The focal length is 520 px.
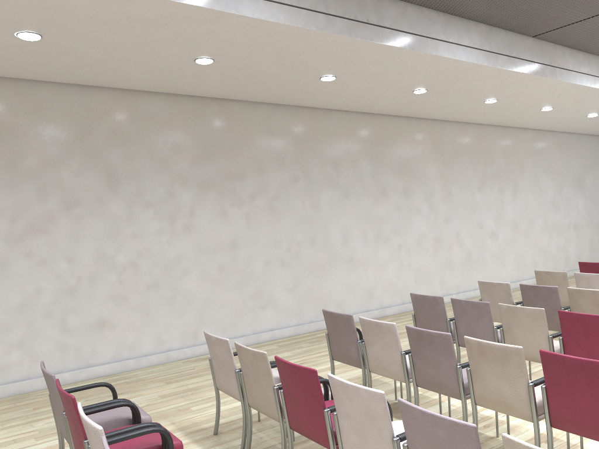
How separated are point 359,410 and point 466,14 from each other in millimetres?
4908

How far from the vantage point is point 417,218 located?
9.54 metres

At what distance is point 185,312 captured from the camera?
692cm

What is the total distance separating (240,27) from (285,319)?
455 cm

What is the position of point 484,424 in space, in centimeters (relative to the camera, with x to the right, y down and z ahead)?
(152, 164, 428)

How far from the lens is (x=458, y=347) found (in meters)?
5.32

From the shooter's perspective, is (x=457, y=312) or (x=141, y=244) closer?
(x=457, y=312)

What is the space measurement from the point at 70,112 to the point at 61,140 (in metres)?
0.36

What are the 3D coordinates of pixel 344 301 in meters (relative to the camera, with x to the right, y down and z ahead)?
(0.73, 1.25, 8.50)

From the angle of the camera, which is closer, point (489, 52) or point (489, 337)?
point (489, 337)

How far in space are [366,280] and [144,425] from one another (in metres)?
6.16

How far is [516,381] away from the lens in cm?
337

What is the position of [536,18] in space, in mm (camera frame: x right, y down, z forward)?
(2824, -2461, 6176)

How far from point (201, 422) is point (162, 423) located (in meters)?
0.36

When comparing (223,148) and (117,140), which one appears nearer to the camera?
(117,140)

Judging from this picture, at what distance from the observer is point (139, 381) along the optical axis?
5.96 metres

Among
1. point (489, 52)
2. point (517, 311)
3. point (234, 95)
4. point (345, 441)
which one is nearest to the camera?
point (345, 441)

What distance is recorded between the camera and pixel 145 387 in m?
5.71

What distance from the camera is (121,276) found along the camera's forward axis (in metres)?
6.44

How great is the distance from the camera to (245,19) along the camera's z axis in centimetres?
443

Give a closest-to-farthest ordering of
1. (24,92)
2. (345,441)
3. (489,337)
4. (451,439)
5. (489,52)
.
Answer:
1. (451,439)
2. (345,441)
3. (489,337)
4. (24,92)
5. (489,52)

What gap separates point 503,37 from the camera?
6489 millimetres

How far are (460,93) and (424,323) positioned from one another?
3814 mm
